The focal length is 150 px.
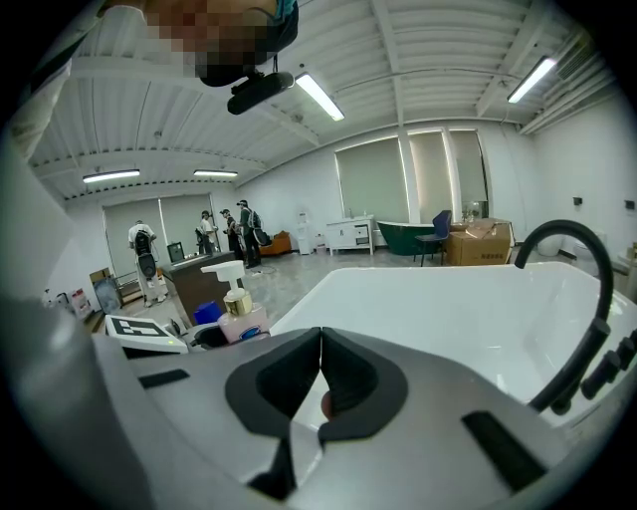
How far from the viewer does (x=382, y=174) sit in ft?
10.547

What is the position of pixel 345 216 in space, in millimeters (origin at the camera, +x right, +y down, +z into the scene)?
(629, -1003, 3890)

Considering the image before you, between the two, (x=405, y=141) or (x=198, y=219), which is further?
(x=198, y=219)

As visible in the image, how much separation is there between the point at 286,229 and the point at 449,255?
434.7cm

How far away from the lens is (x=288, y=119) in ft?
7.258

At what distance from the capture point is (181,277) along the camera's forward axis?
0.748m

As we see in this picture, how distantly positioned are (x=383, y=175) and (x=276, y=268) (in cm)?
332.8

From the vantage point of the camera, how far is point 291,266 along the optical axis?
3355mm

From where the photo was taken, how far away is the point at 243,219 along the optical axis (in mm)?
3411

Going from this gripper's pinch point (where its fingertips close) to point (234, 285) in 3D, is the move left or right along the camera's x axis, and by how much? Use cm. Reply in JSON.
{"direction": "left", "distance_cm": 11.6}

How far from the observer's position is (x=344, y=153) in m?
3.427

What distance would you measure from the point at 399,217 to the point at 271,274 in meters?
3.206

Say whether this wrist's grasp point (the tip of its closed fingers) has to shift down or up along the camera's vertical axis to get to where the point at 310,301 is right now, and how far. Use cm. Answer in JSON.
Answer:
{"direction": "down", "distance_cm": 14.2}

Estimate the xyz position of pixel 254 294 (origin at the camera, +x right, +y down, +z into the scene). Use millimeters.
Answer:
(-1028, 603, 2141)

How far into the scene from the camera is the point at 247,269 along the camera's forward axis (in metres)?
3.566

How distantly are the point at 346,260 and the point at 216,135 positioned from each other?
12.333 ft

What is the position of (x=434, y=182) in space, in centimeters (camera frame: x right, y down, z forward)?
(254.5, -163.0, 276.9)

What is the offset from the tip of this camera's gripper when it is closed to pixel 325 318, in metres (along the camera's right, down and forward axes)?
(0.021, 0.173, 0.407)

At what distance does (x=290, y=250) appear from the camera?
4.902m

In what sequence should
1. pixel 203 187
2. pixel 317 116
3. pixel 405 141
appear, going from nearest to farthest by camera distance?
pixel 317 116 → pixel 405 141 → pixel 203 187

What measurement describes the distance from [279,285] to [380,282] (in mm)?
2003

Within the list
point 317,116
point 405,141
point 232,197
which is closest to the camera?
point 317,116

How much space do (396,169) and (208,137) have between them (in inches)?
162.54

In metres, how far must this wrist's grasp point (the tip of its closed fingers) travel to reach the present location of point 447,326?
0.512

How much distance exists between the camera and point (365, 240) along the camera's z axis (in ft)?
10.525

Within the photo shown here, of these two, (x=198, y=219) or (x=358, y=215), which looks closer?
(x=358, y=215)

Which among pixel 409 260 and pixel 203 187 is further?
pixel 203 187
